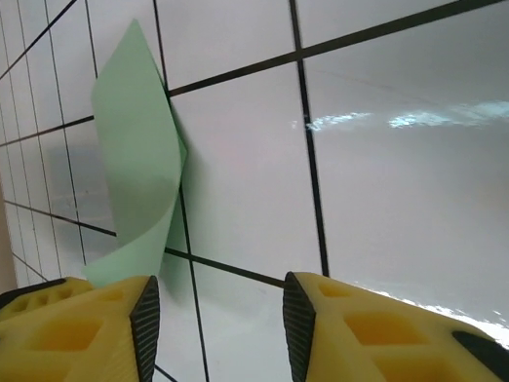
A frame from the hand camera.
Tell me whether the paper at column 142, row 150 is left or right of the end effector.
Left, I think.
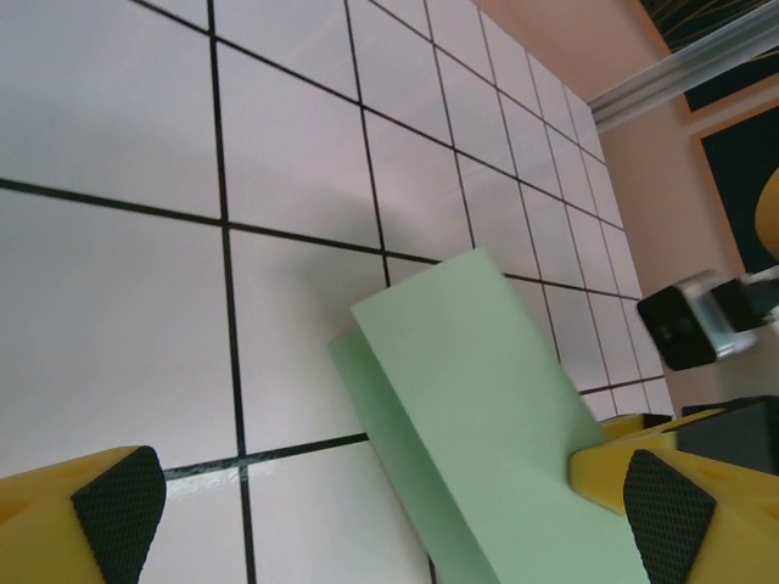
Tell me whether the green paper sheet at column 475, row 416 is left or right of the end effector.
Right, I think.
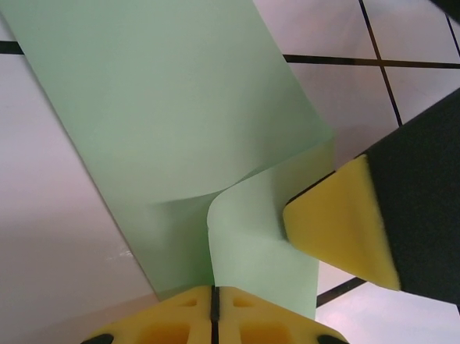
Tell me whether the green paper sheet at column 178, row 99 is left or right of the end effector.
Left, I think.
